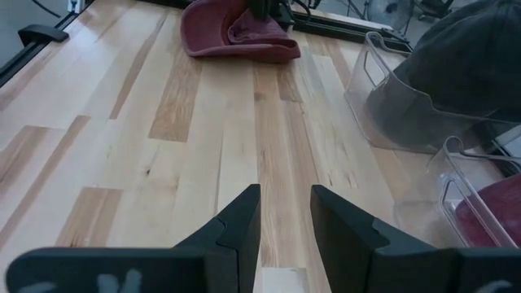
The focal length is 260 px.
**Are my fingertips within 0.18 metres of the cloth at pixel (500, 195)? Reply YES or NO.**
NO

